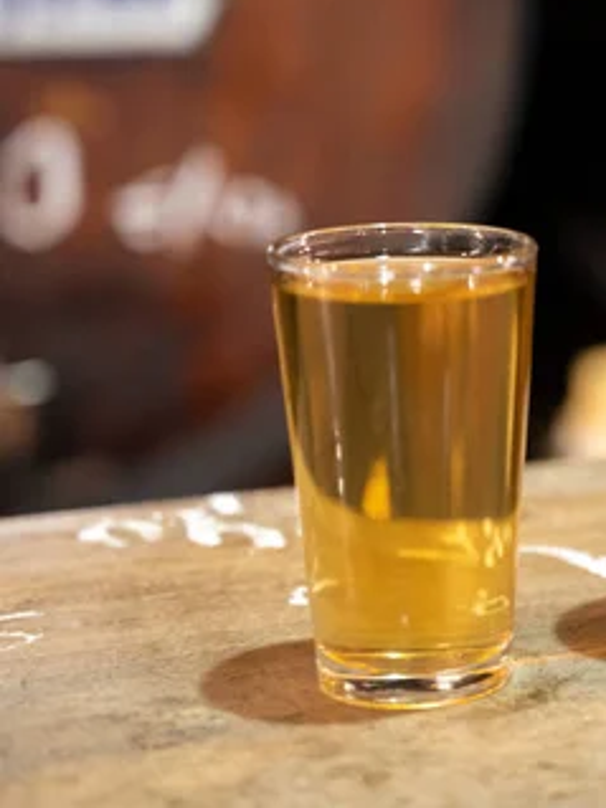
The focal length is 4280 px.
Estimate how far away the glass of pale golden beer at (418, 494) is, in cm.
93.6
